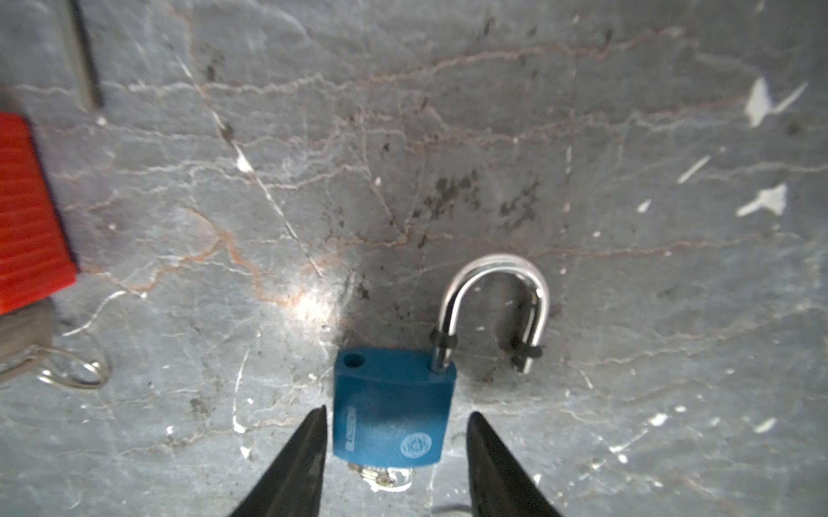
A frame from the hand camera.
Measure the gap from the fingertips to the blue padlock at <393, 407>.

About 1.4 cm.

